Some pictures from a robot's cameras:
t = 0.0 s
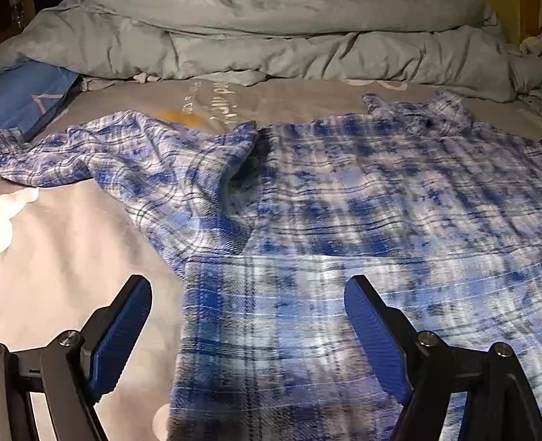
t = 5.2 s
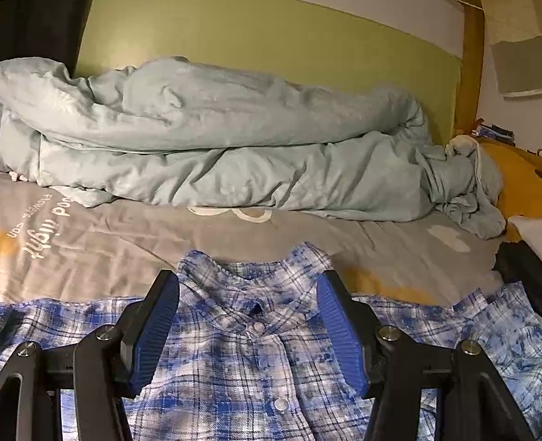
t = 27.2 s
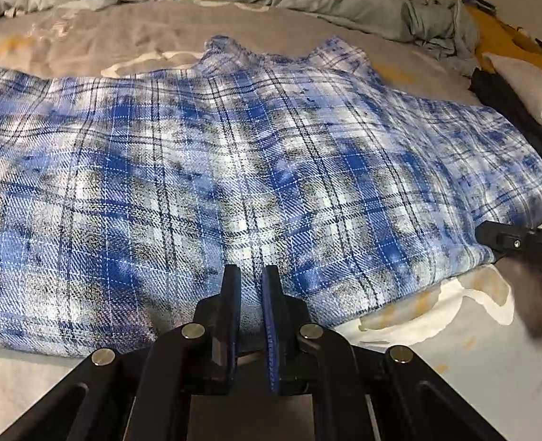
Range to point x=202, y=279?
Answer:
4.4 inches
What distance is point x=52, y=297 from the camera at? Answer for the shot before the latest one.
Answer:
10.1 inches
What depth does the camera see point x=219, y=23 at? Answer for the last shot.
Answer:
14.8 inches
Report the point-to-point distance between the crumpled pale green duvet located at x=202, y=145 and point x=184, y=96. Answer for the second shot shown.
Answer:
4.4 inches
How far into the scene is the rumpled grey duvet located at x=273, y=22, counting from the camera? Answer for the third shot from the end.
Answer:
18.5 inches
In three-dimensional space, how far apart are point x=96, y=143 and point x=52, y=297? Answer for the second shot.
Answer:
12.4 inches
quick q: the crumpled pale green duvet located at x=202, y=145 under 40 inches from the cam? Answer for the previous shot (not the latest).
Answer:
yes
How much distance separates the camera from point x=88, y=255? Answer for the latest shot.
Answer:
3.5 inches
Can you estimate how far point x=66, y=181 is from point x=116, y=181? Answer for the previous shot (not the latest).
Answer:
4.4 inches
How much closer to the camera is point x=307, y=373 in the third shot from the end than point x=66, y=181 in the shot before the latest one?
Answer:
12.9 inches
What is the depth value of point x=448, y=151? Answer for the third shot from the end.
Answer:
13.0 inches
